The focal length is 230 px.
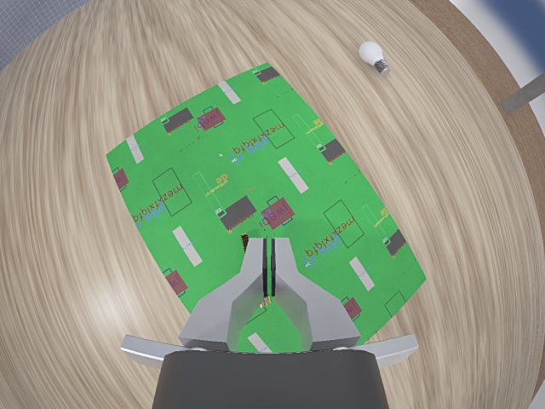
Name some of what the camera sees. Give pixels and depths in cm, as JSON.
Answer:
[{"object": "bulb", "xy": [374, 57], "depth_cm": 15.8}, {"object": "book", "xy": [265, 190], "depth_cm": 12.7}]

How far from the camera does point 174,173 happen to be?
0.404 feet

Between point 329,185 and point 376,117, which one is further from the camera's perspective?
point 376,117

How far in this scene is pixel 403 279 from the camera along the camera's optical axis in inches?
4.97

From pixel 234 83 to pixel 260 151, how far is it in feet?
0.186

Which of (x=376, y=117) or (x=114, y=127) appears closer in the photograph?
(x=114, y=127)

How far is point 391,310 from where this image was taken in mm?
121

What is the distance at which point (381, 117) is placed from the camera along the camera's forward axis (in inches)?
6.37

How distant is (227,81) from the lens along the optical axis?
0.457 feet

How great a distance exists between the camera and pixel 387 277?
125mm

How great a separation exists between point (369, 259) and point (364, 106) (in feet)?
0.393

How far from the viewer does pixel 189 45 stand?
0.516ft

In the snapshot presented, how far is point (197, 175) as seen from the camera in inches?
4.91

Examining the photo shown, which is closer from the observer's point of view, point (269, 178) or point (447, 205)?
point (269, 178)

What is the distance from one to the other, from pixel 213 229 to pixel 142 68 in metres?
0.157

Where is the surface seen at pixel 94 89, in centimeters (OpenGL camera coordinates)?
(-16.1, 10.4, -14.0)

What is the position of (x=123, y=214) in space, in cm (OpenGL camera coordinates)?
(-9.8, -0.6, -12.6)

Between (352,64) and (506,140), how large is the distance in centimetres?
27.8
